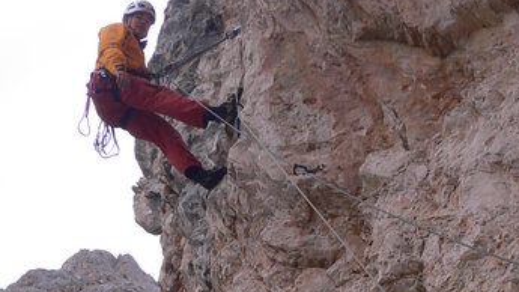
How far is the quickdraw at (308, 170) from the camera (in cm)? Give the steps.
Opposite edges: (291, 169), (324, 169)
True span: about 23.8 cm
Span in the image = 324 - 291 = 33 px
Focal length: about 1140 px
Depth = focal length * true span / span in the image = 1140 * 23.8 / 33 = 822.2 cm
